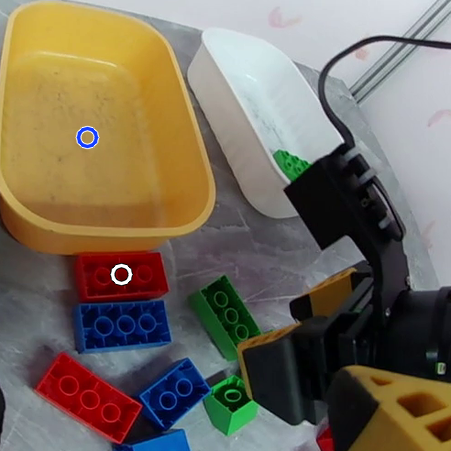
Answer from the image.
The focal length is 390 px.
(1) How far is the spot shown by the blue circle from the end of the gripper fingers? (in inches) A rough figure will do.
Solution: 11 in.
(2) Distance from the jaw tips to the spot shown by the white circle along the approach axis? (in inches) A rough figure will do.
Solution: 6 in.
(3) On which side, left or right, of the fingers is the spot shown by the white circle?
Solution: Left.
